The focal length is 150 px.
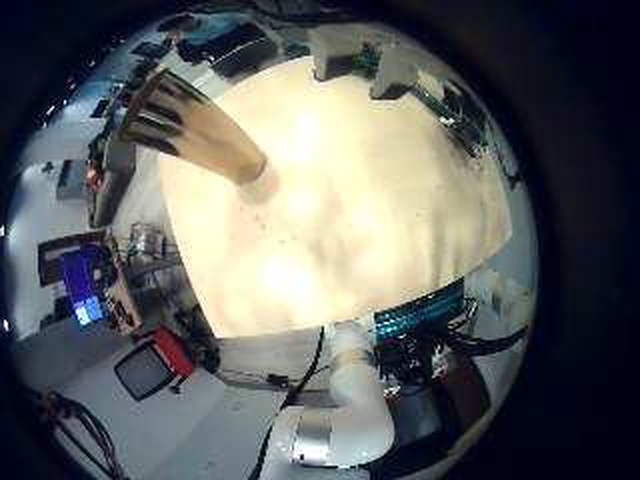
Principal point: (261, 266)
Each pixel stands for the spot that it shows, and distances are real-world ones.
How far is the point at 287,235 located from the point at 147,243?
69.80 inches

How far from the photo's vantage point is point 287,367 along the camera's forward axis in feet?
4.207

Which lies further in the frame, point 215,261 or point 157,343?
point 157,343

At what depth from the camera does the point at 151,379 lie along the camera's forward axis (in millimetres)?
960

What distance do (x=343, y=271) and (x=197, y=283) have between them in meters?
0.421

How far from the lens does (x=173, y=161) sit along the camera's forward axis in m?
0.403

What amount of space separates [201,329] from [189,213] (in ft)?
5.105

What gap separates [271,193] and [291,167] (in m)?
0.074

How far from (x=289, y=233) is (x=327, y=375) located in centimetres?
146.2

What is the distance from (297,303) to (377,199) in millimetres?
291

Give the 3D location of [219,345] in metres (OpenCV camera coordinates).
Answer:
(-0.517, 0.901, 1.541)

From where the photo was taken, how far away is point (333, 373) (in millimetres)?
228

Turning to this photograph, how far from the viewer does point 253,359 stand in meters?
1.408

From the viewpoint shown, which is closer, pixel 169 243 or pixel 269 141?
pixel 269 141

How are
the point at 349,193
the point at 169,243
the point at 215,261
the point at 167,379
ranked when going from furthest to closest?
the point at 169,243 > the point at 167,379 > the point at 215,261 > the point at 349,193

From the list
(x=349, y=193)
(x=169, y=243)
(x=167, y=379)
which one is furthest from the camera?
(x=169, y=243)

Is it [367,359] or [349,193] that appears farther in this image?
[349,193]

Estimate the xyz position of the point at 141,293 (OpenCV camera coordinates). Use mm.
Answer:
(-1599, 350, 1575)

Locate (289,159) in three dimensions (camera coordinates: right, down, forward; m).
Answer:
(0.054, -0.238, 0.286)

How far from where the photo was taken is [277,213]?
1.059 feet

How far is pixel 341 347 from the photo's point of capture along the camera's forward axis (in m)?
0.269

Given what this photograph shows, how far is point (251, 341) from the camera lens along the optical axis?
136.1 centimetres

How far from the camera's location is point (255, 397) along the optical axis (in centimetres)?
132.4
